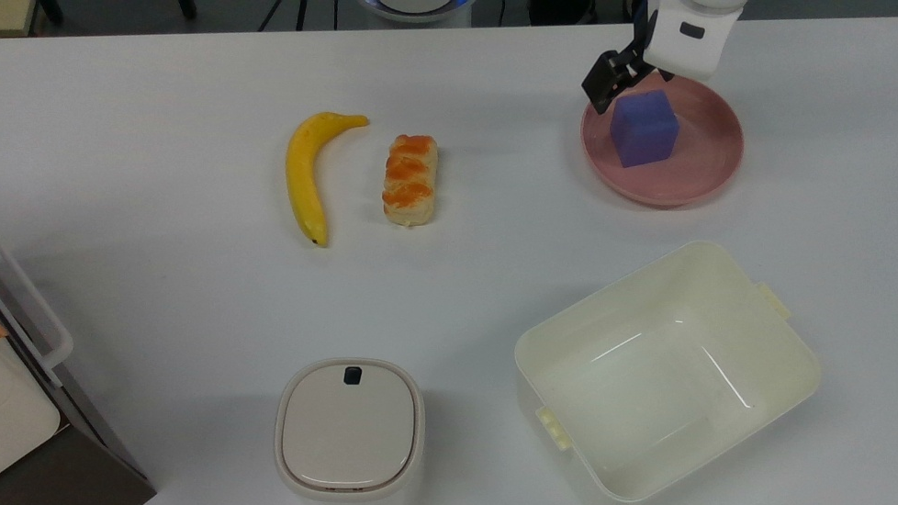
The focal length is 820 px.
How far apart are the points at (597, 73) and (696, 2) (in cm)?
14.6
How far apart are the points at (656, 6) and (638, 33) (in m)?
0.070
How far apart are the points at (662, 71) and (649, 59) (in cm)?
21.8
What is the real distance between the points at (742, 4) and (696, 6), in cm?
4.2
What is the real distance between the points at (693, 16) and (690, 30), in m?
0.012
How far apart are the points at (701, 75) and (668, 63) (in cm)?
3.2
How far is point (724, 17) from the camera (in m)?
0.714
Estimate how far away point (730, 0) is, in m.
0.696
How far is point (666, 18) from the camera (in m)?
0.711
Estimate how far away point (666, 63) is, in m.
0.720
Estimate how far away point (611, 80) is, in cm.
81.8
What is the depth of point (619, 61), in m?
0.812
